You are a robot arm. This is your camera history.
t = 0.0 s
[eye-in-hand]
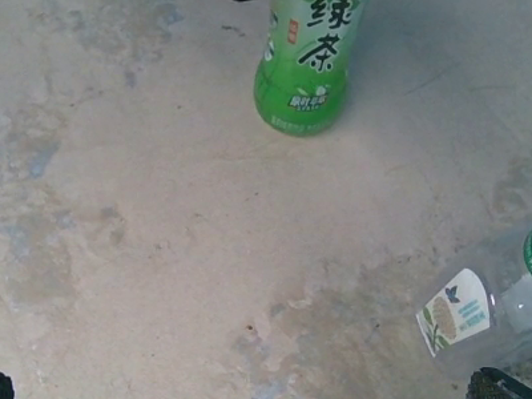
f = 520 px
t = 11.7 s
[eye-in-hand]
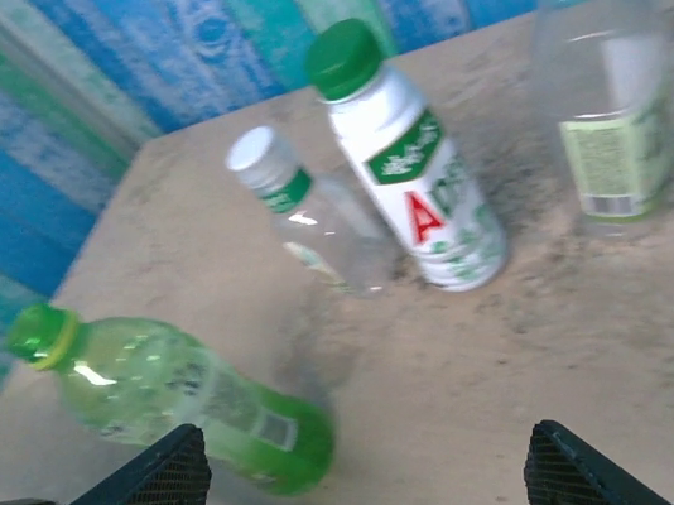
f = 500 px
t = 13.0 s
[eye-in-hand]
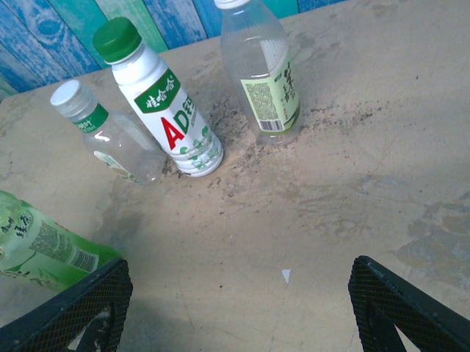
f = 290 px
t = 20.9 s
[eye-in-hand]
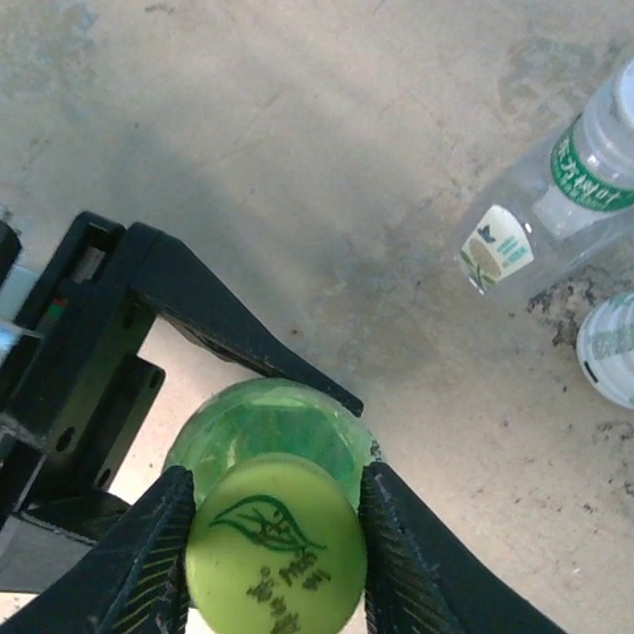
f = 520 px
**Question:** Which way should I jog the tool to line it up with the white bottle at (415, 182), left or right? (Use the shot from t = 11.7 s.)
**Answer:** right

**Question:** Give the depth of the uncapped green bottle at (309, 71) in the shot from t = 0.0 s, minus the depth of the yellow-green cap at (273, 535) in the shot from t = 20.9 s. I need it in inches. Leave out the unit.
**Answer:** 9.9

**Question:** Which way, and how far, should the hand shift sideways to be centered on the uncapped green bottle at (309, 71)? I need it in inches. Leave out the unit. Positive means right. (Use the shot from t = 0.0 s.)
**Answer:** 1.8

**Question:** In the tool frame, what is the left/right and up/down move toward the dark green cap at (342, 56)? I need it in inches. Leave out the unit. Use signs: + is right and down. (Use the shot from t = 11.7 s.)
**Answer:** [-0.5, -2.3]

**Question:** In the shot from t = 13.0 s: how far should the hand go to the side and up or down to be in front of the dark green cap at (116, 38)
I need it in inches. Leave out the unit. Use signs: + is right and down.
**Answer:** [-4.1, -2.5]

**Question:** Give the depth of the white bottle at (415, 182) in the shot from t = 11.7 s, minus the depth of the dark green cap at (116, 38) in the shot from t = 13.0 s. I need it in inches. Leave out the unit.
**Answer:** 1.7

